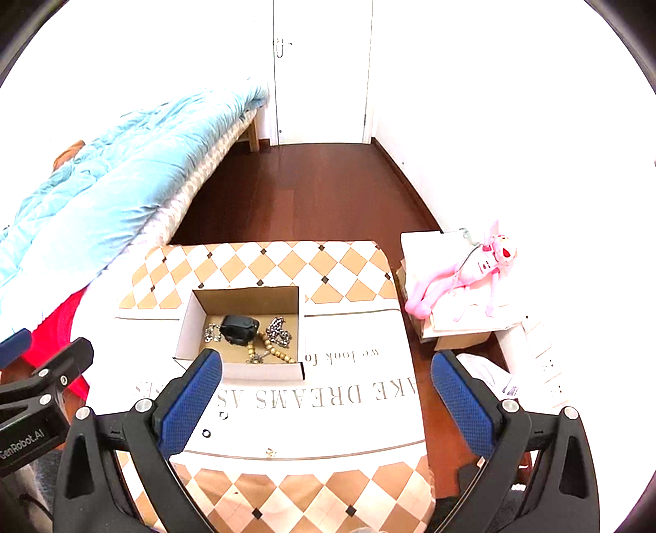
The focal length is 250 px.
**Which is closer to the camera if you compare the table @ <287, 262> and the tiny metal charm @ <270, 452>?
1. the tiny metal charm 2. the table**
1

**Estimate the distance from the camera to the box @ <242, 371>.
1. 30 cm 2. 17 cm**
1

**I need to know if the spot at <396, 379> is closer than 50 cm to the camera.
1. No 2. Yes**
2

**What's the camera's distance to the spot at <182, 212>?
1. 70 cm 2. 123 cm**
1

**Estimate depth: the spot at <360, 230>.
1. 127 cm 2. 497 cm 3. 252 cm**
1

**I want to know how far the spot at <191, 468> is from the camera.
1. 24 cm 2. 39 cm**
1

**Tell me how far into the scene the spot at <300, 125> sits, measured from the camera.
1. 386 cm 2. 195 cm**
2

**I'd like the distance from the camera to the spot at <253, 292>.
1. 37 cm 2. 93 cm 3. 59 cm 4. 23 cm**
1

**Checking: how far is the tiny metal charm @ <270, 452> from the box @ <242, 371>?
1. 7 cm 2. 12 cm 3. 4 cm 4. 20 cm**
2

